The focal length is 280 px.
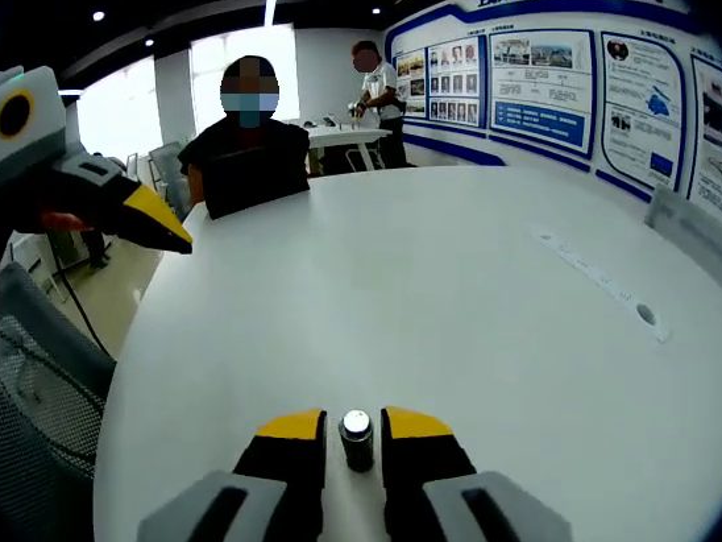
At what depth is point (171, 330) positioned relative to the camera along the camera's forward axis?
0.235 meters

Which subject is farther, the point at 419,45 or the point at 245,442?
the point at 419,45

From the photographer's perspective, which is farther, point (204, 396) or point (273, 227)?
point (273, 227)

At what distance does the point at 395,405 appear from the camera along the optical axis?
0.565 feet

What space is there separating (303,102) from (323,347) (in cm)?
468.3

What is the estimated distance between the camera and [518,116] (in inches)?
76.86

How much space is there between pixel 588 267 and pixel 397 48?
468.7cm

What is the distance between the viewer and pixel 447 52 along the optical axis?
2440 millimetres

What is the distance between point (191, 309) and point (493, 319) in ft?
1.023

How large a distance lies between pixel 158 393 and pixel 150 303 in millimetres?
152

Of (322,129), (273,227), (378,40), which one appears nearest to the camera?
(273,227)

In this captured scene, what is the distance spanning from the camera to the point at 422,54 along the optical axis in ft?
9.465

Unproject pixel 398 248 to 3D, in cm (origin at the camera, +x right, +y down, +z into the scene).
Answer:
(4.8, -2.9, 35.5)

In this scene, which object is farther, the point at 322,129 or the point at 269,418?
the point at 322,129

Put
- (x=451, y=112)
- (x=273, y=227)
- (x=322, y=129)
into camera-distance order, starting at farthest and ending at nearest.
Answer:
(x=451, y=112) > (x=322, y=129) > (x=273, y=227)

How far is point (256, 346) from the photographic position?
220 mm

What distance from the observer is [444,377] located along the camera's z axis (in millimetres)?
188

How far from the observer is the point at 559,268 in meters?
0.305

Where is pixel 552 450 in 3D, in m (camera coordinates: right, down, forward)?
(0.130, 0.118, 0.123)

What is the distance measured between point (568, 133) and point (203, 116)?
4.765 meters

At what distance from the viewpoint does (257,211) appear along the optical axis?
0.512 metres

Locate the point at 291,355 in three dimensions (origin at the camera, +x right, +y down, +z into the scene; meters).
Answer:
(-0.056, 0.068, 0.213)

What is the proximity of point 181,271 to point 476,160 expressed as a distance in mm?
3098
